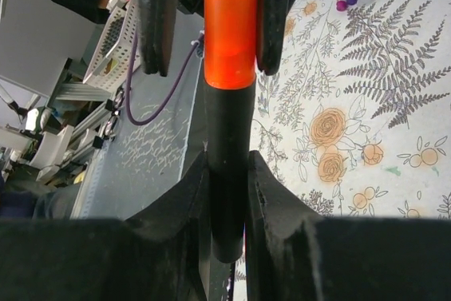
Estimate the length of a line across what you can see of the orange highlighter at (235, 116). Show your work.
Physical size: about 1.4 cm
Endpoints: (207, 116), (251, 116)
Apparent size = 251 - 207 = 44 px
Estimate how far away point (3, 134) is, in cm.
99.1
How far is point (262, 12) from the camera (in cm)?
9.6
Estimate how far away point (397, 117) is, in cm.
27.4
